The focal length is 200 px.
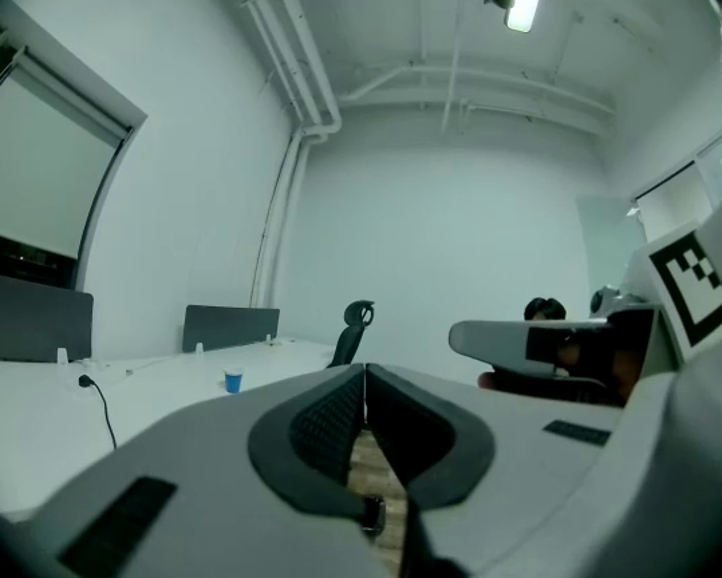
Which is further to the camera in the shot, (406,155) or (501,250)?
(406,155)

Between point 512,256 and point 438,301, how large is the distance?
31.04 inches

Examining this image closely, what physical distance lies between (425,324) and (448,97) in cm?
202.6

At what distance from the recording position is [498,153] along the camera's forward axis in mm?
1568

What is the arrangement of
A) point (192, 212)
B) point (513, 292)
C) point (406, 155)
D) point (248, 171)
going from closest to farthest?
1. point (192, 212)
2. point (248, 171)
3. point (513, 292)
4. point (406, 155)

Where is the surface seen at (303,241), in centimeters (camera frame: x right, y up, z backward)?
(-53.3, 43.3, -178.7)

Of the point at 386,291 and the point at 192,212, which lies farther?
the point at 386,291

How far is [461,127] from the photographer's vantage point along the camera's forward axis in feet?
5.43

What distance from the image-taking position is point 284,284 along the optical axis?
171.5 cm

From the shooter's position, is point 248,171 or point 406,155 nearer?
point 248,171

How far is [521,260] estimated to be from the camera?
1477 mm

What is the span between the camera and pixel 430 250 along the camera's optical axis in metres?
1.63

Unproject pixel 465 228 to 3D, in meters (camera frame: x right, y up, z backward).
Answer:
(0.917, 0.523, -1.594)

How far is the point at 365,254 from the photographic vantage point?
5.610ft

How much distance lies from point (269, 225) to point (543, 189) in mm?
2592

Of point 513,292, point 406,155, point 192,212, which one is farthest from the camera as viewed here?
point 406,155

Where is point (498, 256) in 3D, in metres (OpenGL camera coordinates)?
(1.192, 0.264, -1.524)

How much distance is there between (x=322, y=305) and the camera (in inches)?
67.82

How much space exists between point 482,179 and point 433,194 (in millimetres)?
542

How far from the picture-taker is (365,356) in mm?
1637

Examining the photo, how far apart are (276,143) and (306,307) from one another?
145.3cm

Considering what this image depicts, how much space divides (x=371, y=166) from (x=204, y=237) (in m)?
1.61

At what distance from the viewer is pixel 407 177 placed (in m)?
1.72
